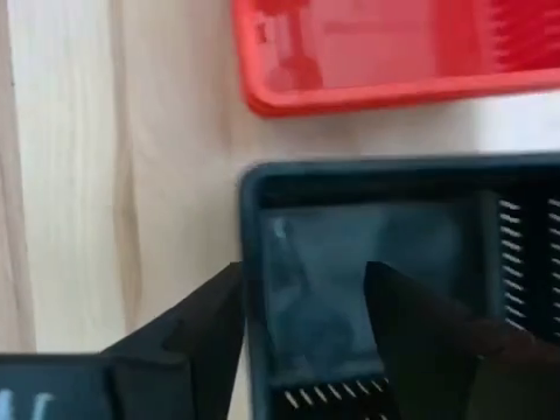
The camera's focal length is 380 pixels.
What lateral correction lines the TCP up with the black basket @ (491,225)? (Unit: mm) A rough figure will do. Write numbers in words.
one hundred six millimetres right
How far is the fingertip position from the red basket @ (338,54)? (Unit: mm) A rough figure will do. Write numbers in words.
one hundred twenty-two millimetres
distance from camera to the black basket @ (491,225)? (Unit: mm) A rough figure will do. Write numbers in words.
one hundred ninety-six millimetres
